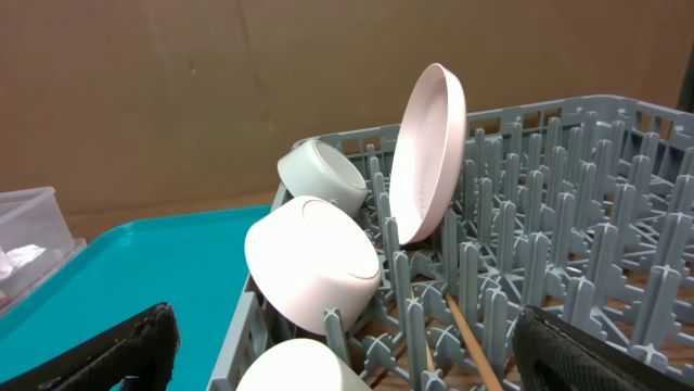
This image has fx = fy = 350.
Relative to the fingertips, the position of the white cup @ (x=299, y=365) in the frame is lower.
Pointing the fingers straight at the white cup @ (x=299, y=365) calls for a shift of 0.021 meters to the left and 0.070 meters down.
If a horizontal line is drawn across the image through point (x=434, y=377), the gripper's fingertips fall above it.
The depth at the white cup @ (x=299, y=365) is 0.164 meters.
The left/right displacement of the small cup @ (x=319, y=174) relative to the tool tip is 0.028 meters to the left.
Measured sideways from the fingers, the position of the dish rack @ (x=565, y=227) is 0.202 meters to the right.
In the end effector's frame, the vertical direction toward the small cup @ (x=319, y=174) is down.
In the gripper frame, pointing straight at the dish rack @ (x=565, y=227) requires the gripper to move down.
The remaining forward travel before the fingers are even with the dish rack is 0.209 meters.
